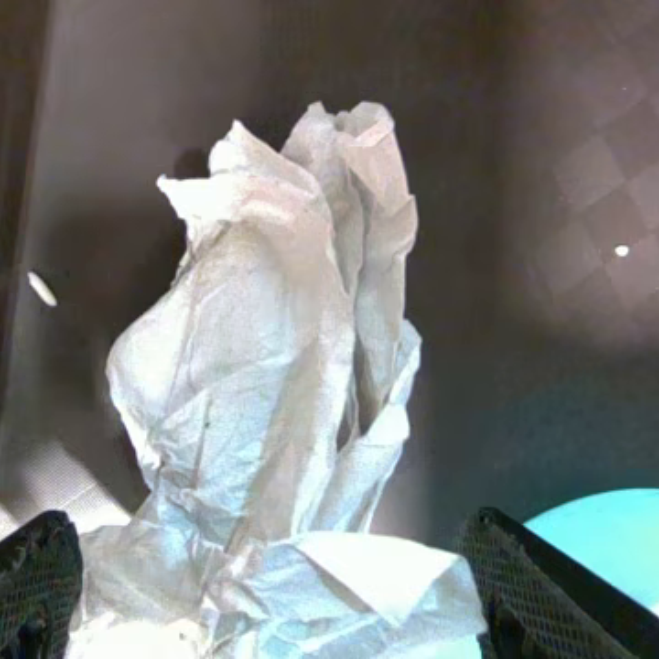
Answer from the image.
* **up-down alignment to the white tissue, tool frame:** 3 centimetres up
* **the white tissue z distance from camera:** 9 centimetres
